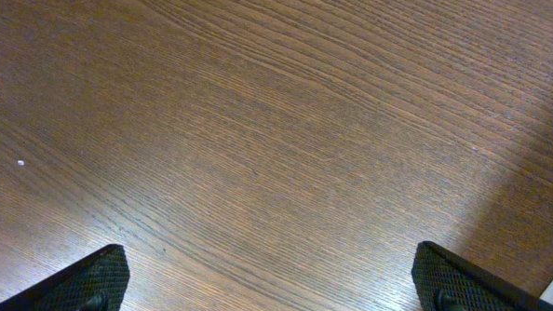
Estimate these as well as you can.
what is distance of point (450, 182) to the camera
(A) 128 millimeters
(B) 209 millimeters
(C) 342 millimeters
(B)
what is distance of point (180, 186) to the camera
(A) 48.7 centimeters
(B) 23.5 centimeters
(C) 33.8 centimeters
(B)
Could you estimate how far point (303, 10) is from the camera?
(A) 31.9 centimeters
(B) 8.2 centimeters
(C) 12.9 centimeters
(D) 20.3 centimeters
(D)
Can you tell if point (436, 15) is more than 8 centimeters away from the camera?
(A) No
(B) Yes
(B)
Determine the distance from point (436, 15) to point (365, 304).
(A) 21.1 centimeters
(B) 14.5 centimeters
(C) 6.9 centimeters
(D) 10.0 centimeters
(A)
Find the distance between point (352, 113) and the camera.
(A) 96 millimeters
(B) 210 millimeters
(B)
